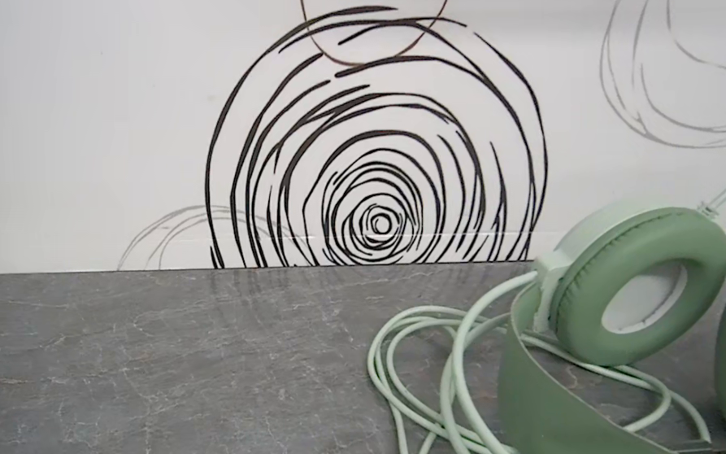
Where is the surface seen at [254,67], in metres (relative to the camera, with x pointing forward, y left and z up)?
(0.478, 0.096, 0.124)

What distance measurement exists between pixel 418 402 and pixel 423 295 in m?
0.134

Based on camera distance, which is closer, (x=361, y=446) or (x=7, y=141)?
(x=361, y=446)

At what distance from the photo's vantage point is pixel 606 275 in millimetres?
347

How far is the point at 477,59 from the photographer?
0.512 metres

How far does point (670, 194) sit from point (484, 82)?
0.208 metres

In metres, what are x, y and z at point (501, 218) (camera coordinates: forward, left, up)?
(0.561, -0.124, 0.003)

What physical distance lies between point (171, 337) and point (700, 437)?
32.6 centimetres

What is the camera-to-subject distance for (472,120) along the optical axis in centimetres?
52.8

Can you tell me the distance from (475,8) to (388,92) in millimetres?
87

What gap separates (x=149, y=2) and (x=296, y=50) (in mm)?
124

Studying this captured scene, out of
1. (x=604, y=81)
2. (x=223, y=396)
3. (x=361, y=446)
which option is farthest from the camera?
(x=604, y=81)

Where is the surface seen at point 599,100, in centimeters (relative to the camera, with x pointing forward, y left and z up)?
(54.3, -19.4, 9.6)

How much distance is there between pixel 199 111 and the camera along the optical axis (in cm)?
47.9

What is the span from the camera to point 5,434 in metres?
0.274

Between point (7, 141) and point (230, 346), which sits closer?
point (230, 346)

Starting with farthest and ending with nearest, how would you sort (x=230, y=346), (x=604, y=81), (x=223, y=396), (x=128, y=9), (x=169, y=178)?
(x=604, y=81) → (x=169, y=178) → (x=128, y=9) → (x=230, y=346) → (x=223, y=396)

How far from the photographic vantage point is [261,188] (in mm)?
509

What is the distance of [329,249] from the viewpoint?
538 millimetres

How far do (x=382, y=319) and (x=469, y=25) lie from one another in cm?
24.1

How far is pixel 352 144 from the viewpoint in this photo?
51.5cm

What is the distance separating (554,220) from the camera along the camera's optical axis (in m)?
0.571

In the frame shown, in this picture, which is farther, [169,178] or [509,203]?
[509,203]
